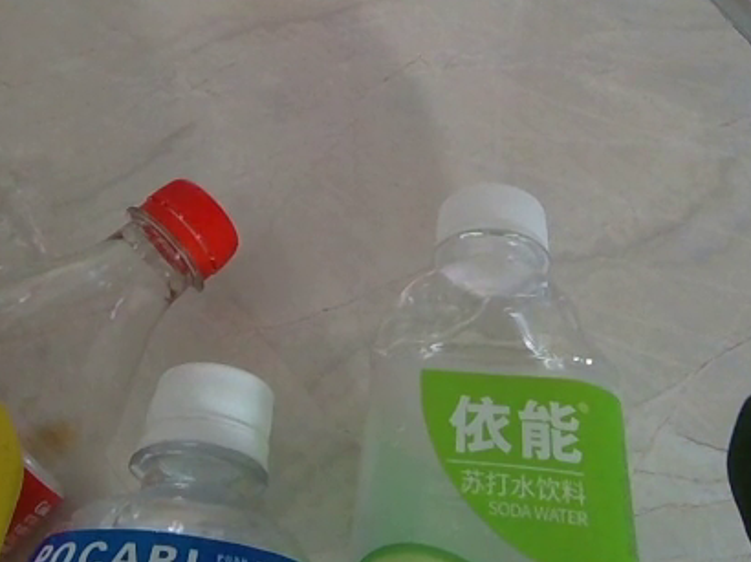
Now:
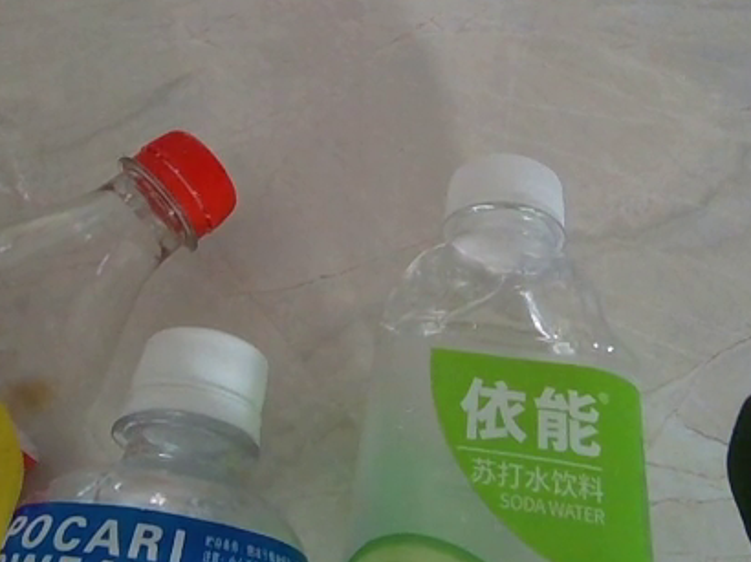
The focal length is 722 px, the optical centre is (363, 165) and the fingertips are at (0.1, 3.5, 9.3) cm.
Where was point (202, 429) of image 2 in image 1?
[212, 457]
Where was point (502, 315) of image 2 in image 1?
[484, 335]
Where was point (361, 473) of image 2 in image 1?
[361, 490]
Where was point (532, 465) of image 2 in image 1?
[517, 474]
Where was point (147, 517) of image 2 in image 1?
[162, 538]
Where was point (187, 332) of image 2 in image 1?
[196, 367]
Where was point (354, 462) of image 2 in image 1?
[356, 481]
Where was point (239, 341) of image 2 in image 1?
[244, 373]
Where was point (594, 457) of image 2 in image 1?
[575, 463]
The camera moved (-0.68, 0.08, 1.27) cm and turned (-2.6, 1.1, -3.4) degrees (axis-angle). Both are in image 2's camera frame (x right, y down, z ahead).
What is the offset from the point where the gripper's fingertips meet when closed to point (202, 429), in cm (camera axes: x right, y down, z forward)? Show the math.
Same point in image 1: (212, 457)
Lens distortion: small
Corrected for the turn = (212, 457) rotated by (2.6, -1.1, 3.4) degrees = (184, 411)
Disparity in x = 184 - 202 = -18 px
Pixels from centre = 184 - 363 = -179 px
Depth = (focal length * move right - pixels from centre * move ahead) / disparity = (722 * (-0.68) - (-179) * 1.27) / (-18) = (-490.96 - (-227.33)) / (-18) = -263.63 / (-18) = 14.6 cm
Right of the camera = (x - centre x) * depth / focal length = (202 - 363) * 14.6 / 722 = -3.3 cm
Down from the camera = (y - centre y) * depth / focal length = (429 - 165) * 14.6 / 722 = 5.3 cm
From the fingertips = (right, down, depth) - fingertips = (-3.3, 5.3, 14.6) - (0.1, 3.5, 9.3) = (-3.4, 1.8, 5.3) cm
Is that point where the fingertips would close? no
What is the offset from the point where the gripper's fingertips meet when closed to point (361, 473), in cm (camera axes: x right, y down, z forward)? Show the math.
Same point in image 1: (361, 490)
Lens distortion: small
Corrected for the turn = (361, 490) rotated by (2.6, -1.1, 3.4) degrees = (329, 450)
Disparity in x = 329 - 361 = -32 px
Pixels from centre = 329 - 363 = -34 px
Depth = (focal length * move right - pixels from centre * move ahead) / disparity = (722 * (-0.68) - (-34) * 1.27) / (-32) = (-490.96 - (-43.18)) / (-32) = -447.78 / (-32) = 14.0 cm
Right of the camera = (x - centre x) * depth / focal length = (361 - 363) * 14.0 / 722 = 0.0 cm
Down from the camera = (y - centre y) * depth / focal length = (473 - 165) * 14.0 / 722 = 6.0 cm
From the fingertips = (right, down, depth) - fingertips = (0.0, 6.0, 14.0) - (0.1, 3.5, 9.3) = (-0.1, 2.5, 4.7) cm
Is that point where the fingertips would close? no
